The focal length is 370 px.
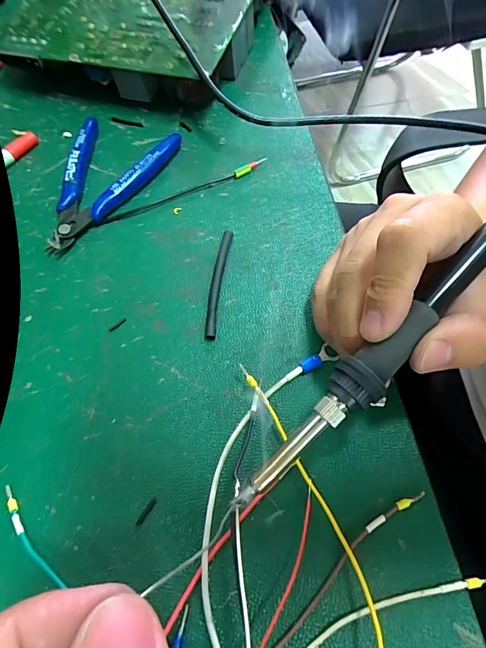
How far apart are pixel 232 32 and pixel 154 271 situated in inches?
7.96

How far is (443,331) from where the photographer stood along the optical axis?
154mm

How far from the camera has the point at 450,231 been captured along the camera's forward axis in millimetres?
152

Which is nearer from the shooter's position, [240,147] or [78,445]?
[78,445]

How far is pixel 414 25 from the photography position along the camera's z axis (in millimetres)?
961

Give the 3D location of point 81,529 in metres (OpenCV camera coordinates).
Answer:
(-0.076, 0.097, 0.177)

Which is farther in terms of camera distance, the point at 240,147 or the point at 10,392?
the point at 240,147

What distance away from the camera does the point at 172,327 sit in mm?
221

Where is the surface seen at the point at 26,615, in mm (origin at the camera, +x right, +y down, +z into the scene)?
(-45, 60, 77)

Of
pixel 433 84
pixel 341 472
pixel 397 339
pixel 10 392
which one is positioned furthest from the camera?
pixel 433 84

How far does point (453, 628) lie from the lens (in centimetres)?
15.4

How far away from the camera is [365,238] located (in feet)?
0.576

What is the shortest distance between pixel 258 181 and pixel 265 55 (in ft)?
0.497

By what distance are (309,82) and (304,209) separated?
159.0 centimetres

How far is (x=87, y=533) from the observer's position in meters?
0.176

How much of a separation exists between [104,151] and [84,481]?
23.8cm

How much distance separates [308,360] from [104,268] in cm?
14.2

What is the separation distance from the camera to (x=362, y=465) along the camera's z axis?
185mm

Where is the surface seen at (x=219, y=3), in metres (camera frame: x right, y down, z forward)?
(-0.019, -0.263, 0.307)

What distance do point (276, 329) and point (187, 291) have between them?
0.195 feet

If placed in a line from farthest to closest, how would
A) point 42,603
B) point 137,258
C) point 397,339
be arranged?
point 137,258 > point 397,339 > point 42,603

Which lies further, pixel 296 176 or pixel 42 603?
pixel 296 176

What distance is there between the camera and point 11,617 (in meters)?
0.077
